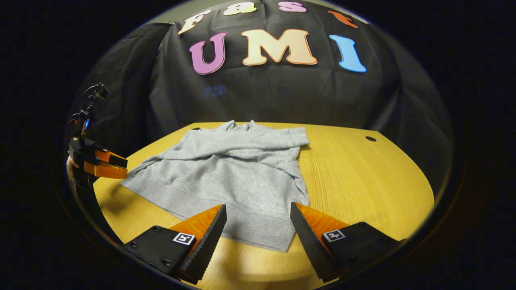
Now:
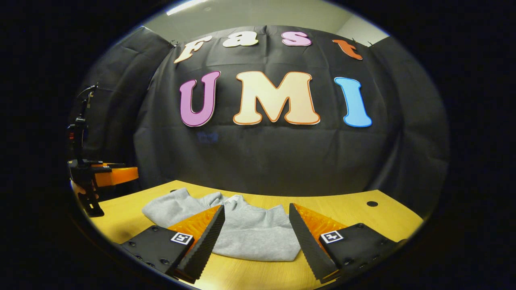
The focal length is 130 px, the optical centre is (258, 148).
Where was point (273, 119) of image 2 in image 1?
[276, 60]
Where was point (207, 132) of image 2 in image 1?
[220, 75]
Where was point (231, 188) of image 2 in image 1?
[244, 119]
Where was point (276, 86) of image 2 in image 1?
[277, 38]
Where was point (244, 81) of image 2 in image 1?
[249, 37]
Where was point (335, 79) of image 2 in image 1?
[330, 36]
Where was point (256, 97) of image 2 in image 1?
[260, 46]
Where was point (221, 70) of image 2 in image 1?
[227, 31]
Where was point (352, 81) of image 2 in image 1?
[346, 39]
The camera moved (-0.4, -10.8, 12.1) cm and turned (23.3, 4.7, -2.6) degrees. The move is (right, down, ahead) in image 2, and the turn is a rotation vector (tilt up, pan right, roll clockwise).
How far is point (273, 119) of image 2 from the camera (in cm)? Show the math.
Same point in image 1: (276, 60)
Lens distortion: too large to triangulate
Estimated depth: about 52.0 cm
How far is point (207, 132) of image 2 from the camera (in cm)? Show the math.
Same point in image 1: (220, 75)
Lens distortion: too large to triangulate
Estimated depth: about 58.2 cm
